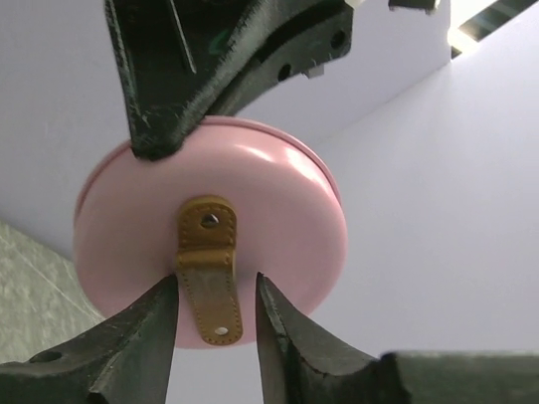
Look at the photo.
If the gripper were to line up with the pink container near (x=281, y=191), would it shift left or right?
right
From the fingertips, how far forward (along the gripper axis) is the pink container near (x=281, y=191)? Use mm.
12 mm
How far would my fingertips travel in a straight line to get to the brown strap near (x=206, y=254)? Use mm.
25 mm
